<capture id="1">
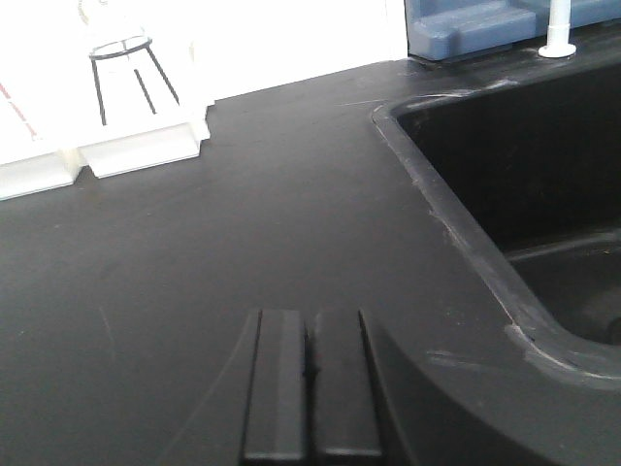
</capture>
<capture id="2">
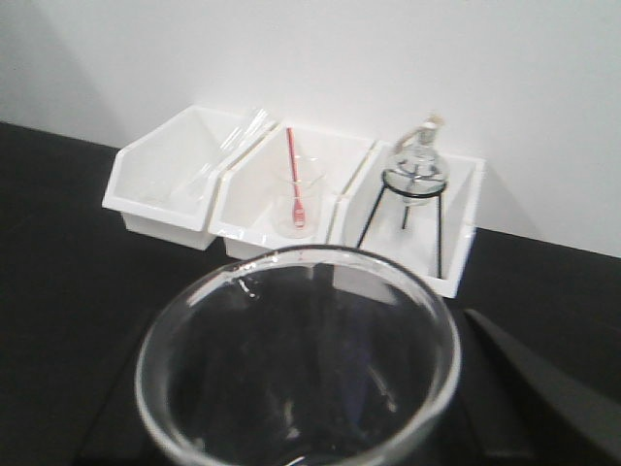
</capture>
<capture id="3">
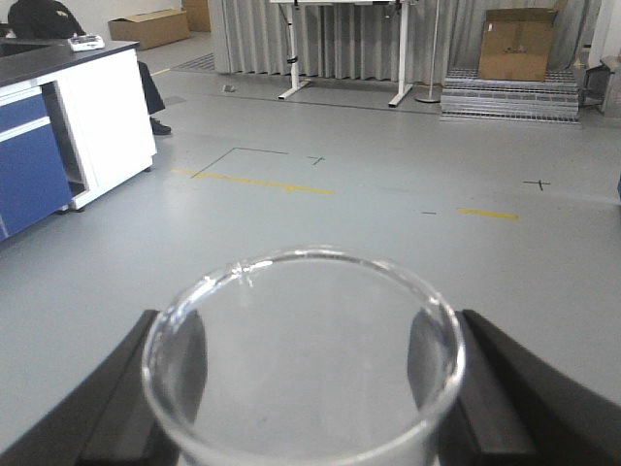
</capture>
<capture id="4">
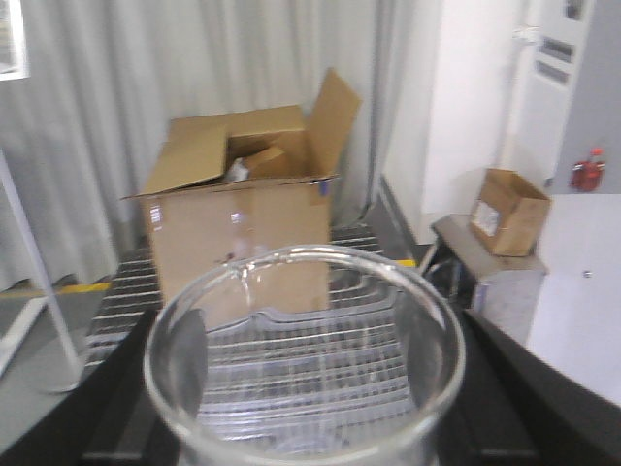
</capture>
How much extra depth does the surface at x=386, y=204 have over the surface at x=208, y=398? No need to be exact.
~80 inches
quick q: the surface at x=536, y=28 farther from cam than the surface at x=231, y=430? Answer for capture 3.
Yes
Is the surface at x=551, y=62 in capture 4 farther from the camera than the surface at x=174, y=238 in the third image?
No
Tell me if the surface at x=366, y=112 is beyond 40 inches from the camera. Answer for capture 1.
No
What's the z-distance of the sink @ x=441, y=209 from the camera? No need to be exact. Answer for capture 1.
~15 inches
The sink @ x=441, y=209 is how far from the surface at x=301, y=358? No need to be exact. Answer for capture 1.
~12 inches
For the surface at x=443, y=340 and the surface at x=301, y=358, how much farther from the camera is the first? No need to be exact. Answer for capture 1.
~7 inches
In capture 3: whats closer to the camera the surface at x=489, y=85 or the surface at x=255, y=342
The surface at x=255, y=342
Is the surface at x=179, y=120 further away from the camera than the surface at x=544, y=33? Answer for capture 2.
Yes
